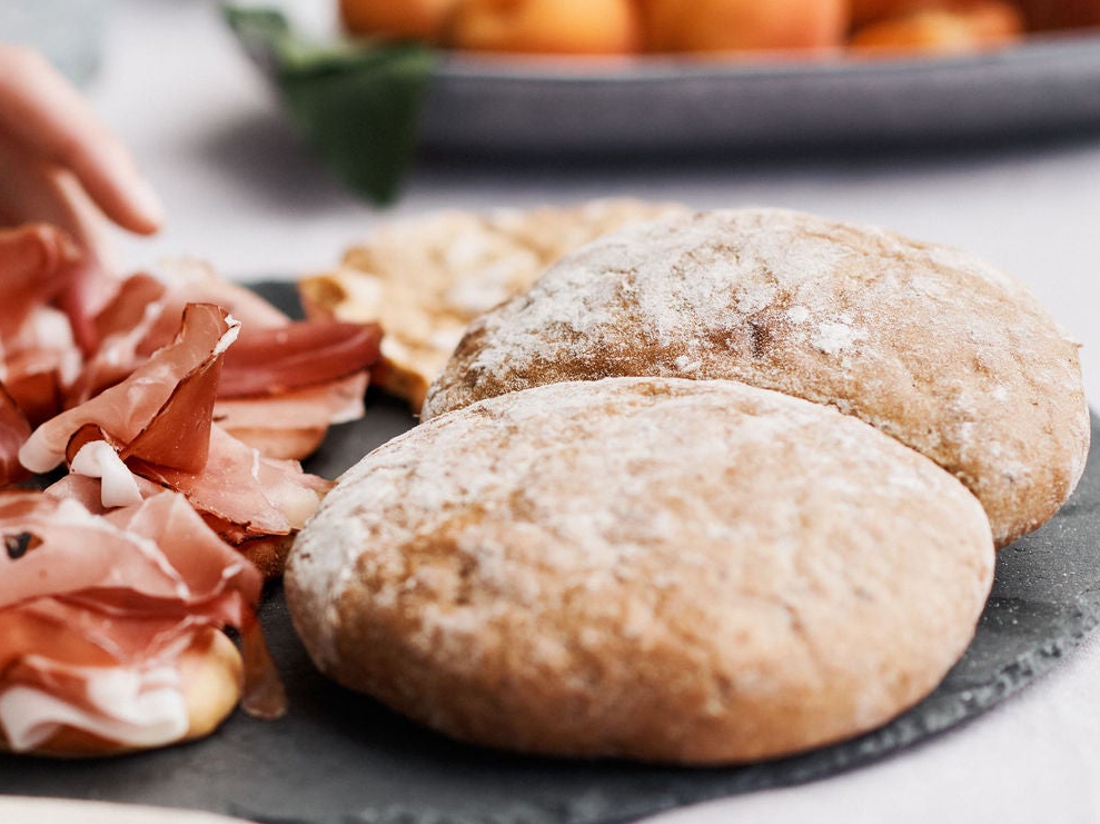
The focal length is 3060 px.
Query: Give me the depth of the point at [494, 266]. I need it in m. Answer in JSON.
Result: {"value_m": 0.710}
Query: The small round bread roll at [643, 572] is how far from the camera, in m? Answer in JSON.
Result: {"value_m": 0.518}
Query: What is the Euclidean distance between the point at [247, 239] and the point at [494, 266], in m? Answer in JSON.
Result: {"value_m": 0.104}
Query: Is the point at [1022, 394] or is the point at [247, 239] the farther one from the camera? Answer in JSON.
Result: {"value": "point at [247, 239]"}
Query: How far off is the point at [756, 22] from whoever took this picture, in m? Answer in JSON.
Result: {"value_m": 0.805}
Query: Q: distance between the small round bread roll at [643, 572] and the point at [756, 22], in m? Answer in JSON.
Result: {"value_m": 0.321}
